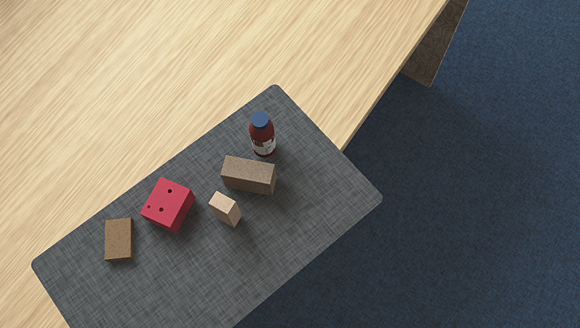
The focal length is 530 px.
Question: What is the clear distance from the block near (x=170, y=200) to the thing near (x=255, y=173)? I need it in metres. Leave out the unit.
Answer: 0.058

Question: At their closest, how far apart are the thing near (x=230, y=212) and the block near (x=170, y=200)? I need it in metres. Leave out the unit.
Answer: 0.053

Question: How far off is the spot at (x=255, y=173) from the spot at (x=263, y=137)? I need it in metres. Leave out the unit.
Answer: 0.065

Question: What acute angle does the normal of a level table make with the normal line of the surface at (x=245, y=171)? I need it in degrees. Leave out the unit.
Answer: 0

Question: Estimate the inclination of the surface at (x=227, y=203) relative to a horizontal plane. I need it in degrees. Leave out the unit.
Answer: 0

